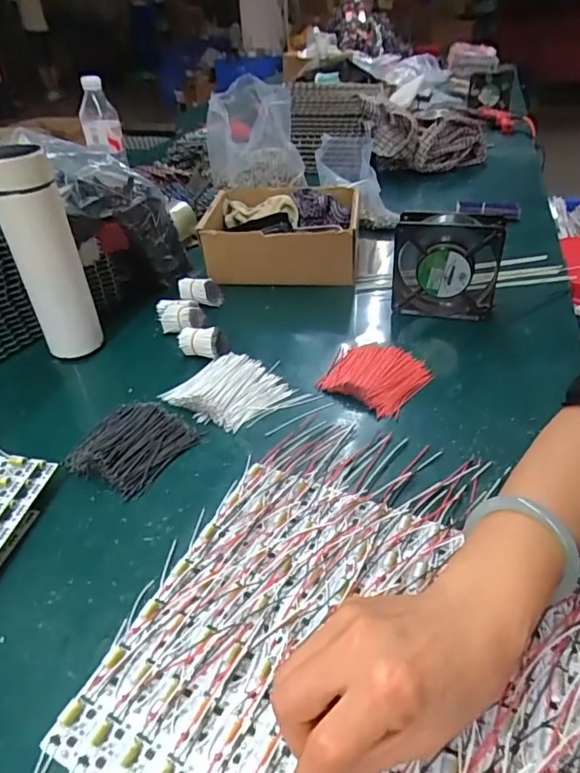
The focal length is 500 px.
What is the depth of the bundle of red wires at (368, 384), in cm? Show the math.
Endpoints: (317, 386), (432, 378)
True span: about 12.3 cm
Span in pixels = sqrt((432 - 317)^2 + (386 - 378)^2) = 115 px
Depth = focal length * true span / span in pixels = 500 * 12.3 / 115 = 53.5 cm
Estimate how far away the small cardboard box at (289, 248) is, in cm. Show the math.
Endpoints: (197, 233), (358, 233)
True span: about 23.8 cm
Span in pixels = 358 - 197 = 161 px
Depth = focal length * true span / span in pixels = 500 * 23.8 / 161 = 73.9 cm
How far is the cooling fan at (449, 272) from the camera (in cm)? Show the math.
Endpoints: (392, 264), (501, 264)
True span: about 12.9 cm
Span in pixels = 501 - 392 = 109 px
Depth = focal length * true span / span in pixels = 500 * 12.9 / 109 = 59.2 cm
